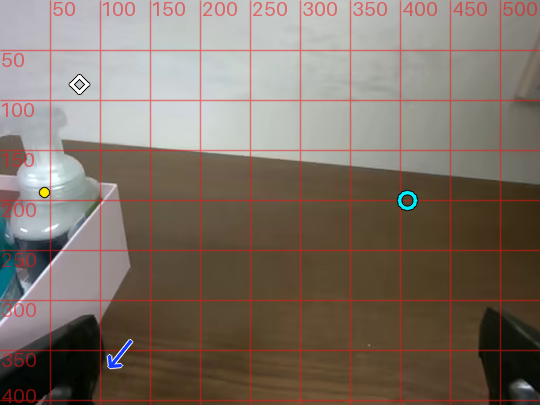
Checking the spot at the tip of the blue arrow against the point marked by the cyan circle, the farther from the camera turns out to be the point marked by the cyan circle.
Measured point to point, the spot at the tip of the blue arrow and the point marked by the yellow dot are 13.4 cm apart.
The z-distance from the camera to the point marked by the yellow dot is 24.9 cm.
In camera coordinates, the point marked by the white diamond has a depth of 58.9 cm.
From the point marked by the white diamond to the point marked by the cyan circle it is 54.3 cm.
